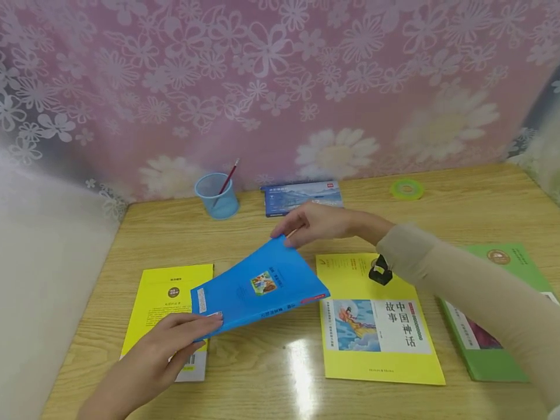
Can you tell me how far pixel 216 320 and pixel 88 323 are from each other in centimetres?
34.5

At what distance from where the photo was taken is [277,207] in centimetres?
68.0

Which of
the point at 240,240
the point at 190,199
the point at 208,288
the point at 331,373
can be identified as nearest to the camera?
the point at 331,373

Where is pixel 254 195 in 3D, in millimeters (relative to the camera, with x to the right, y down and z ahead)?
(-68, -42, 731)

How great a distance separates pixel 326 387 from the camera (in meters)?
0.44

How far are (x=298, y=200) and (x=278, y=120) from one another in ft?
0.73

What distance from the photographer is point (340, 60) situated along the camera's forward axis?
46.9cm

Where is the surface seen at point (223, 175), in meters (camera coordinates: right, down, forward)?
(-0.142, -0.097, 0.692)

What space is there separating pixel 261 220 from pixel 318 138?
24.5 centimetres

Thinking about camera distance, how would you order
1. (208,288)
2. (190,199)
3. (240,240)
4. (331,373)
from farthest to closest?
(190,199) → (240,240) → (208,288) → (331,373)

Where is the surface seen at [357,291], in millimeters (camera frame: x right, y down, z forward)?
(140, 165, 529)

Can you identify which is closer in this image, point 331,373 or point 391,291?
point 331,373

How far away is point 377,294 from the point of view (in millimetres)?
520

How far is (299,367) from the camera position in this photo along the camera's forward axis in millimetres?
463

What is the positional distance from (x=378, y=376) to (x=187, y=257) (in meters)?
0.44

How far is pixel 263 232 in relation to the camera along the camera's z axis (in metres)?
0.66

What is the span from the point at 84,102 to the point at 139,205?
1.161 ft

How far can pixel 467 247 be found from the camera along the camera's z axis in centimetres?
57.9

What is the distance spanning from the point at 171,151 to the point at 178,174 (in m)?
0.08

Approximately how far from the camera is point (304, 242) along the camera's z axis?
1.613 feet

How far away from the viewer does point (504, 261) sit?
1.779 ft

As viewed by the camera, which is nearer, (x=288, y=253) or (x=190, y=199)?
(x=288, y=253)

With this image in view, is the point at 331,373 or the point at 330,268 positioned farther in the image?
the point at 330,268
